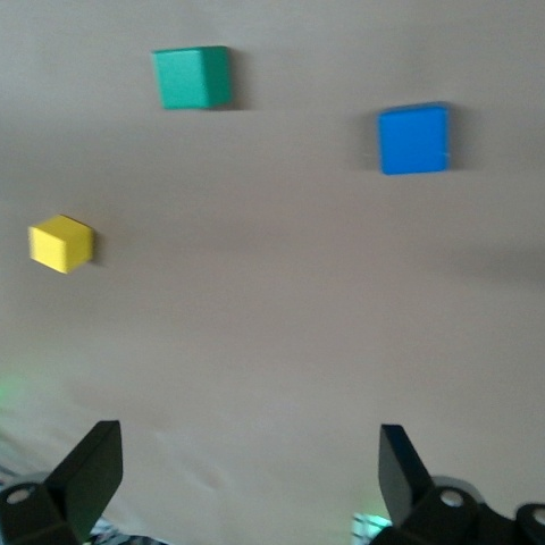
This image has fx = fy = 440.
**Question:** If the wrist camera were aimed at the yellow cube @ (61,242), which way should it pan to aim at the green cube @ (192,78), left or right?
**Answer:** right

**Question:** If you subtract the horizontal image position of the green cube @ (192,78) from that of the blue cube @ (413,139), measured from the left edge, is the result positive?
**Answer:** yes

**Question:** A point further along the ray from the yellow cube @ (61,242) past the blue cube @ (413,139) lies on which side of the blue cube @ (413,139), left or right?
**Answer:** right

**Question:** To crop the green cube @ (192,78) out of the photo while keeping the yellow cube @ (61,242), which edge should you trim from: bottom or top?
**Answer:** top

